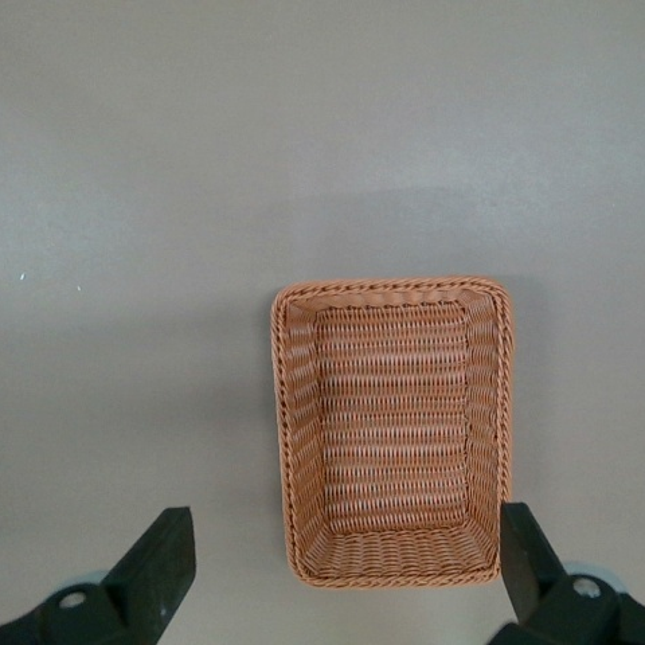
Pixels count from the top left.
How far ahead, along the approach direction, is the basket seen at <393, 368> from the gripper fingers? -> About 0.422 m.
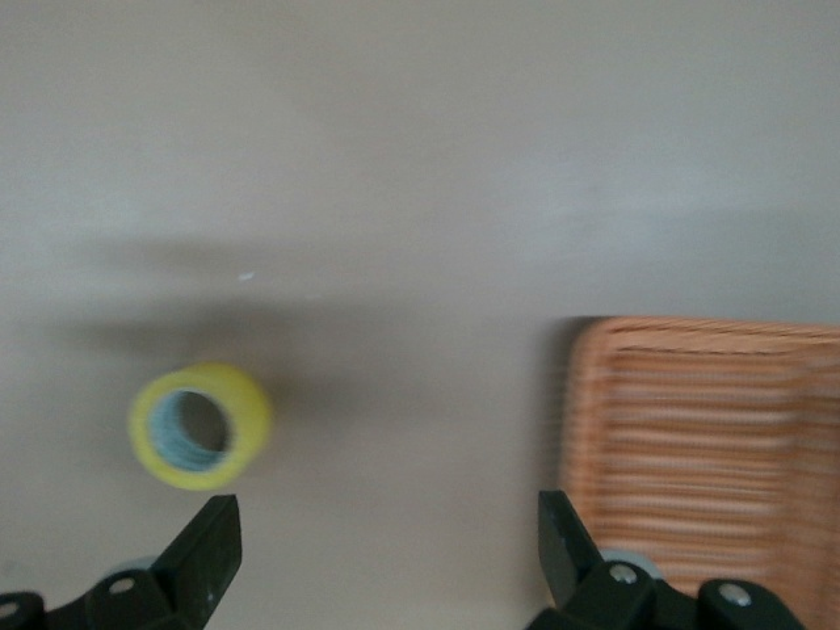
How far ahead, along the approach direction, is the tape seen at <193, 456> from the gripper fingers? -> About 0.294 m.
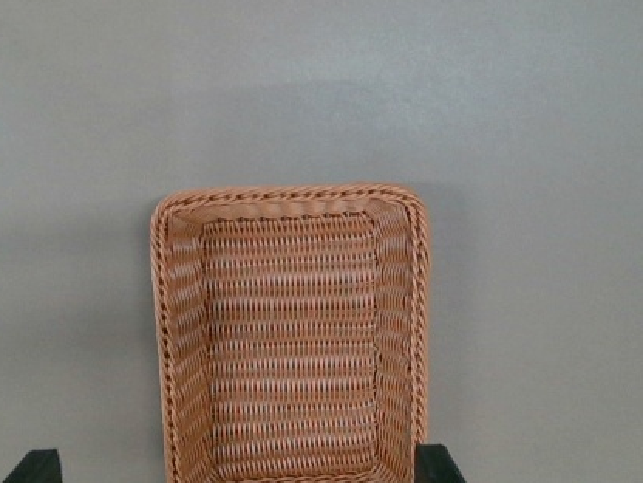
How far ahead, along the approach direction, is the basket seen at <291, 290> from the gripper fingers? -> About 0.421 m.
